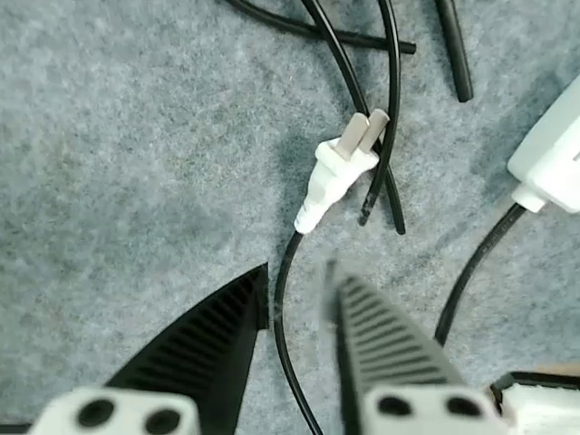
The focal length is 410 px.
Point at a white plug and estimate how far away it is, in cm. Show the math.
Location: (345, 156)
Opposite edges: (317, 148), (353, 183)
Span in pixels = √((353 − 317)² + (183 − 148)²) = 50 px
True span ≈ 1.7 cm
Depth = focal length × true span ÷ span in pixels = 410 × 1.7 ÷ 50 = 13.9 cm
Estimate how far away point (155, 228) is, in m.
0.158
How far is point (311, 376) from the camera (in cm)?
21.6
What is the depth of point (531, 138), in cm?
14.5
